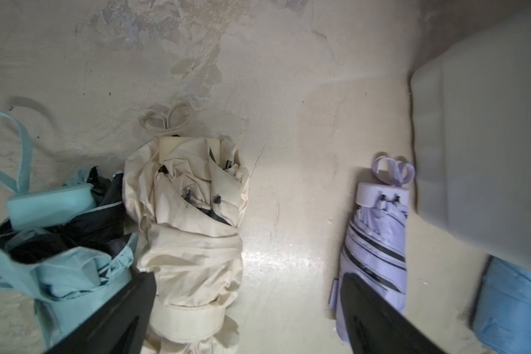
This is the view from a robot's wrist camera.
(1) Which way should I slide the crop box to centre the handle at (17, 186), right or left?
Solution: left
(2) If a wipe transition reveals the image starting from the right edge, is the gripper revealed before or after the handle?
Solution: before
